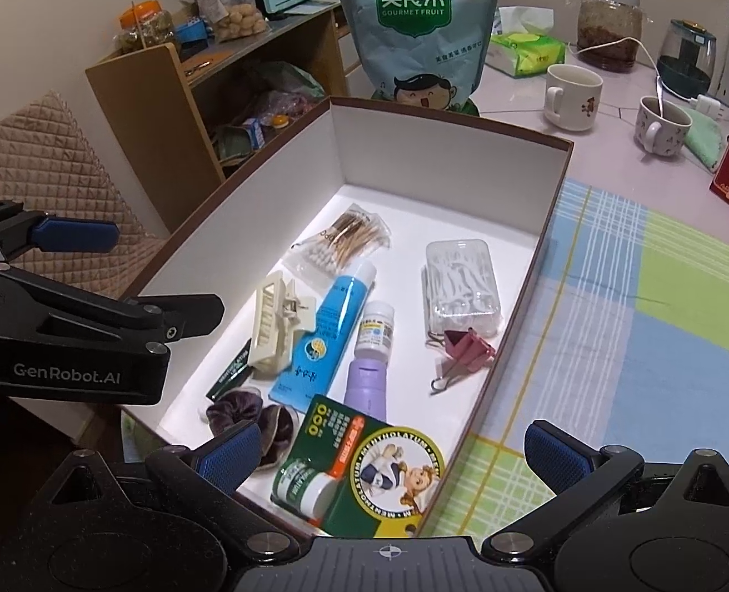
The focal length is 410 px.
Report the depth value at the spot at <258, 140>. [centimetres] I'd estimate 113.6 cm.
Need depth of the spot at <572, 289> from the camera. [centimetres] Close to 35.3 cm.
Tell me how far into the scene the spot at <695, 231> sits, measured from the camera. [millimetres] Roughly 377 mm from the viewpoint.
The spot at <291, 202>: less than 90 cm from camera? Yes.
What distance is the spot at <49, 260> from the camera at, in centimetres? Approximately 78.7 cm.
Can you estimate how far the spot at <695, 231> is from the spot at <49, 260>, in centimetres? Roughly 122.6 cm in a straight line.
